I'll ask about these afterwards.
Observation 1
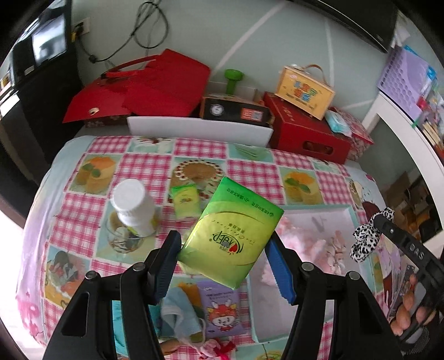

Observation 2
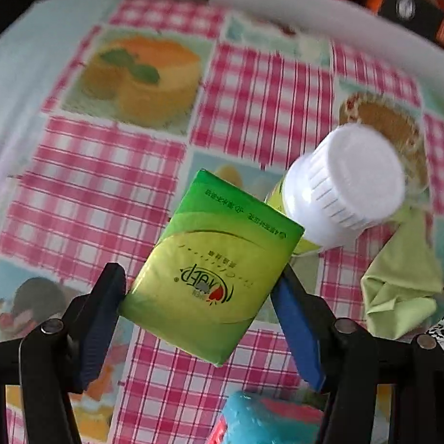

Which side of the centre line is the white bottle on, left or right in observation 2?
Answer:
Right
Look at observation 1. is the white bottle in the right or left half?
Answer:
Left
